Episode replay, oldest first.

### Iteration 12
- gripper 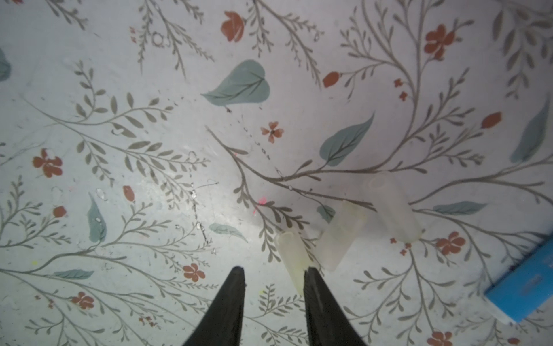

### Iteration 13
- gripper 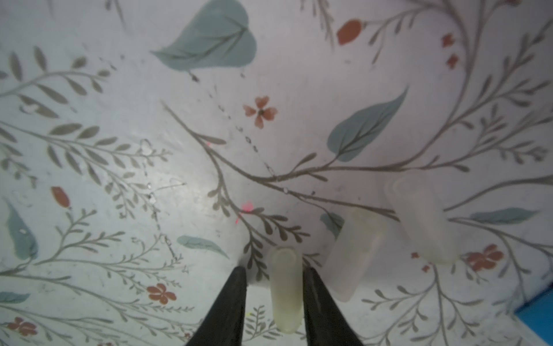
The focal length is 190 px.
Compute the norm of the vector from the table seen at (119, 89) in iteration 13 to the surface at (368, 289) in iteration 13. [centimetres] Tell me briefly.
Just about 14.2 cm.
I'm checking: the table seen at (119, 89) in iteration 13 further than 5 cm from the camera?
Yes
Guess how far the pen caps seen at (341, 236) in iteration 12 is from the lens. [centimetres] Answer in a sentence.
The depth is 12.1 cm.
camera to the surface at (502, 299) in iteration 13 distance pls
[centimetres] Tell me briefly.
Roughly 10.5 cm.
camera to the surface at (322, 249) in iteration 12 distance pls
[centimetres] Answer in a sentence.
The surface at (322, 249) in iteration 12 sits about 12.4 cm away.
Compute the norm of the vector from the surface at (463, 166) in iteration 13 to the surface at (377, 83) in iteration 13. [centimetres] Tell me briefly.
Around 5.1 cm.
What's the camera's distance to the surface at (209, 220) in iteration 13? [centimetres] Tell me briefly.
Maybe 8.9 cm.
